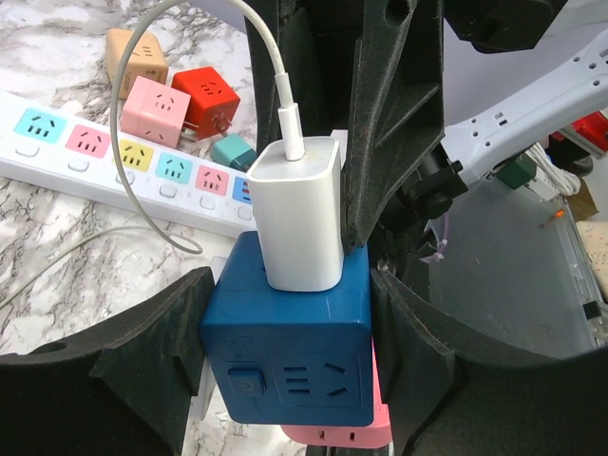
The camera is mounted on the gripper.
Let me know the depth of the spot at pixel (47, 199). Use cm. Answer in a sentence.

From where the picture was taken, the spot at pixel (47, 199) is about 35.2 centimetres away.

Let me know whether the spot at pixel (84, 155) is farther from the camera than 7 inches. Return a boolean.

True

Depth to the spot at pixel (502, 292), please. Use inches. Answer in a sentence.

The z-distance from the camera to the spot at pixel (502, 292) is 24.1 inches.

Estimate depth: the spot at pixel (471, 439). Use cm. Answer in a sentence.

Measured from the camera, the spot at pixel (471, 439) is 6.4 centimetres away.

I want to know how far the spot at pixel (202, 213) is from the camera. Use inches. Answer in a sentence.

The z-distance from the camera to the spot at pixel (202, 213) is 15.4 inches.

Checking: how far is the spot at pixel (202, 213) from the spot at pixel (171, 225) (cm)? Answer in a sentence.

Measured point to point, the spot at pixel (202, 213) and the spot at pixel (171, 225) are 4.0 centimetres apart.

